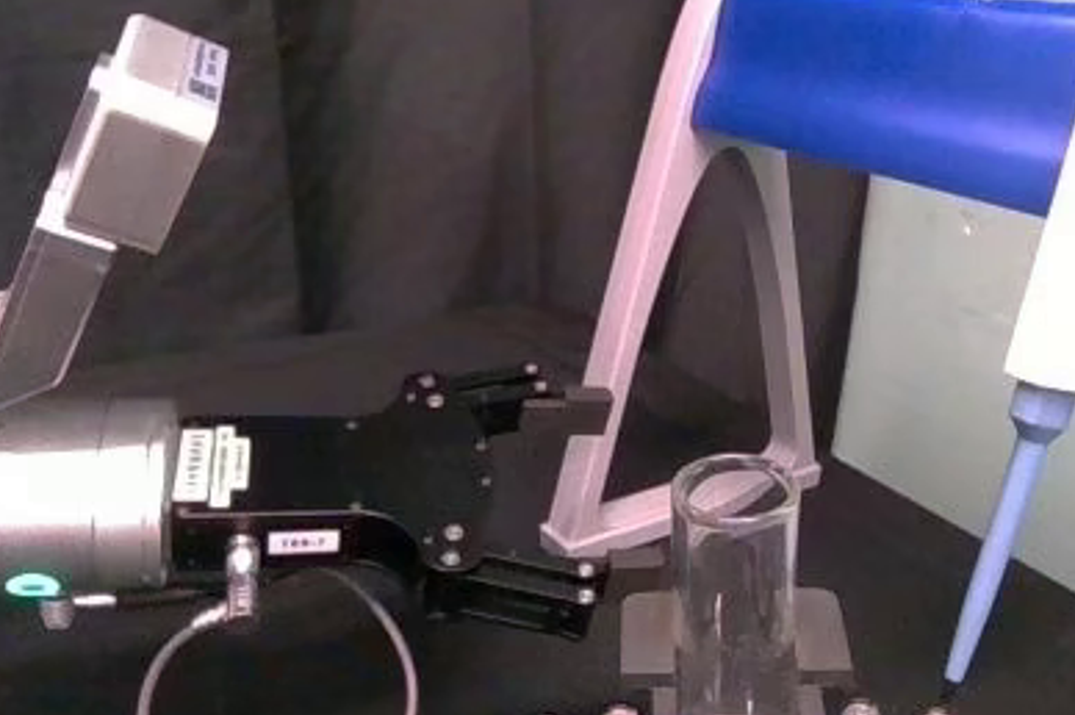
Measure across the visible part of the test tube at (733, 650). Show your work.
True size ≈ 1.5 cm
Endpoints: (678, 651), (794, 650)
Apparent size = sqrt((794 - 678)^2 + (651 - 650)^2) = 116 px
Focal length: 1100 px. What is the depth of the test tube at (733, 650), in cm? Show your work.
Depth = focal length * true size / apparent size = 1100 * 1.5 / 116 = 14.2 cm
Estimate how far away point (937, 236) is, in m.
0.951
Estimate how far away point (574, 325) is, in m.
0.857
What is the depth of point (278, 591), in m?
0.485
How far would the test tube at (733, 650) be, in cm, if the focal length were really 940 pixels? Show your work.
Depth = focal length * true size / apparent size = 940 * 1.5 / 116 = 12.2 cm
